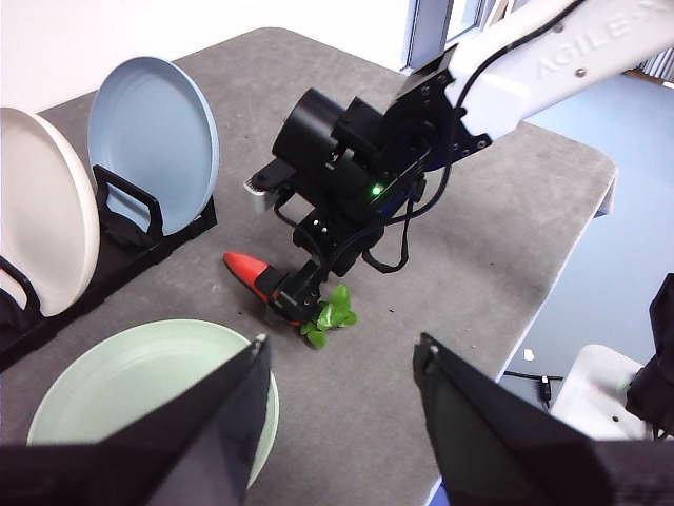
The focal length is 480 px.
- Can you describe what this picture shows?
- A black and white robot arm holds a toy-like carrot with green leaves over a gray table, near a pale green plate and a black rack holding other plates, with dark gripper fingers in the foreground.
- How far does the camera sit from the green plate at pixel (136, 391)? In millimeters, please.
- From where the picture was taken, the green plate at pixel (136, 391) is about 435 mm away.
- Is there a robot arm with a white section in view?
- Yes, a black and white robot arm reaches in from the upper right.
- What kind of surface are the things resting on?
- They are resting on a gray tabletop.
